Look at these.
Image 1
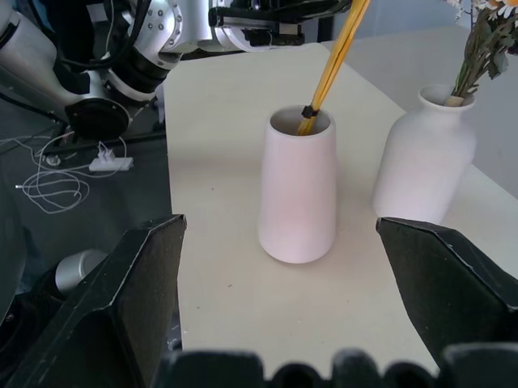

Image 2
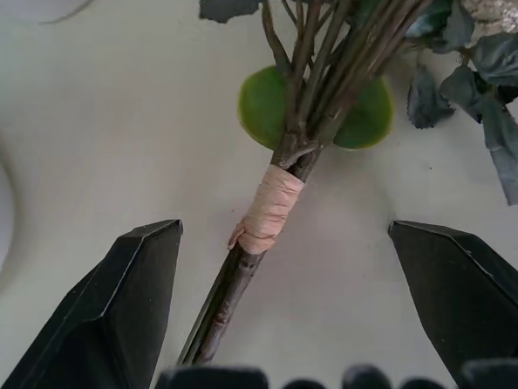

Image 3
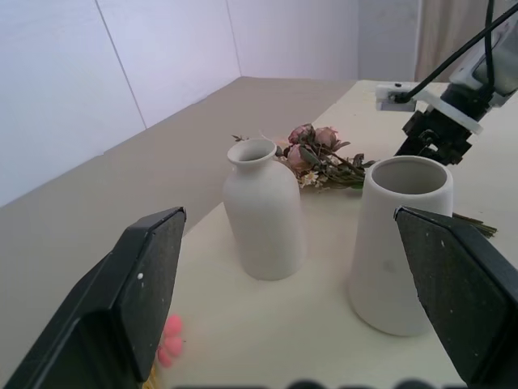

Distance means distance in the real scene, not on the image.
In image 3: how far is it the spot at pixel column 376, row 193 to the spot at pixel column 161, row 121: 69.5 cm
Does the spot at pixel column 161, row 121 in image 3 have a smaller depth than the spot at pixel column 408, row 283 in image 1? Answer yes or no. no
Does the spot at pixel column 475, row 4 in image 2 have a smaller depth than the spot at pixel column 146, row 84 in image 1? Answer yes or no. yes
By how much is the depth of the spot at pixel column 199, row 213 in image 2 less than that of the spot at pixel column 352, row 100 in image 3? 59.6 cm
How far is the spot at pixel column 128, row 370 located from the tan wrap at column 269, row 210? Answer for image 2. 5.2 cm
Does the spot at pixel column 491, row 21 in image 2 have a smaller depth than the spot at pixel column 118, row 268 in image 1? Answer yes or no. no
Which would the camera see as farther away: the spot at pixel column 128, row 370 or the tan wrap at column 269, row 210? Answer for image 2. the tan wrap at column 269, row 210
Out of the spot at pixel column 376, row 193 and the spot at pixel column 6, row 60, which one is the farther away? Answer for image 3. the spot at pixel column 6, row 60
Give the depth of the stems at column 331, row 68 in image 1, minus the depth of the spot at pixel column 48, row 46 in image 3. -34.4 cm
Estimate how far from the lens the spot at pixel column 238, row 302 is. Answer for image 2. 10.9 cm
